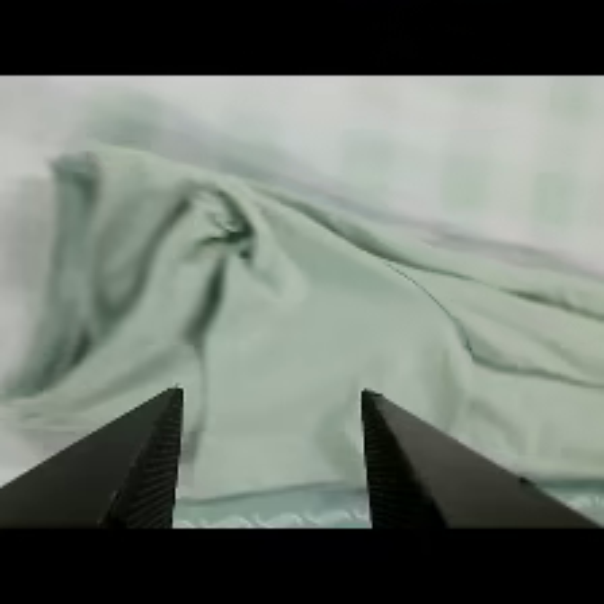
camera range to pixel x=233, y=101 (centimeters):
38
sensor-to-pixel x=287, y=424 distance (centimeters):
40
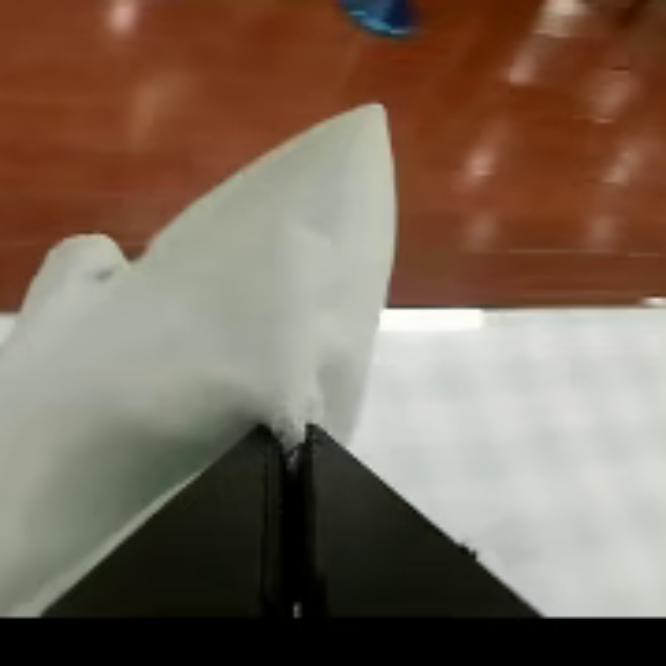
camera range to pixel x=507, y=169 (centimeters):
104
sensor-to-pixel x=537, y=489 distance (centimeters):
79
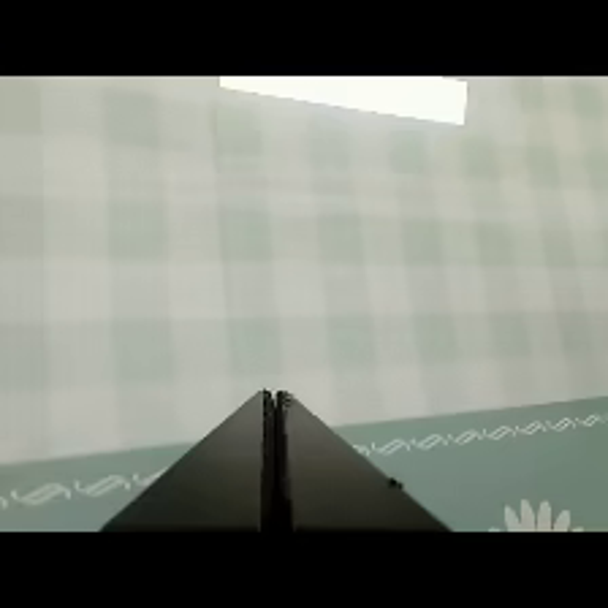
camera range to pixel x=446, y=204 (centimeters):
55
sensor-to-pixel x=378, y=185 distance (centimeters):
52
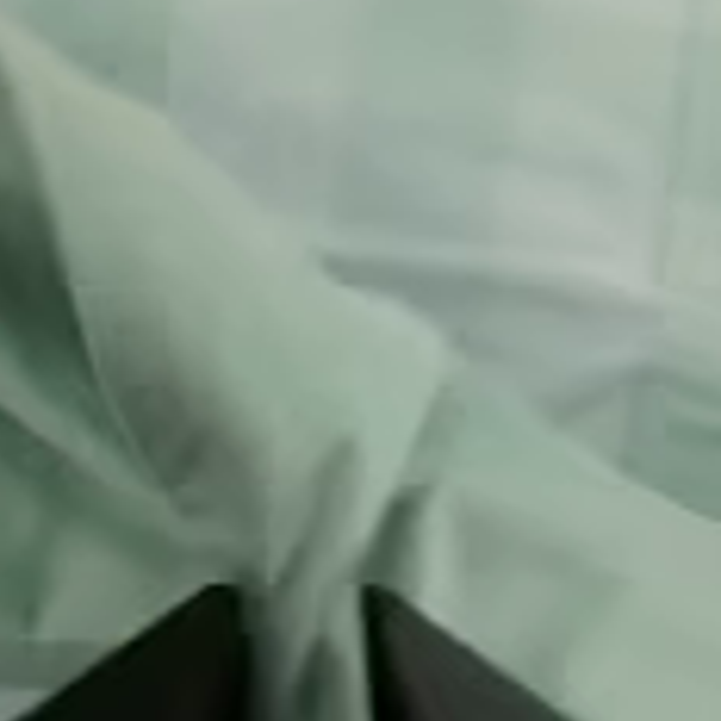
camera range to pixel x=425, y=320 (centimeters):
33
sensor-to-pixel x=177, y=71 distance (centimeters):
31
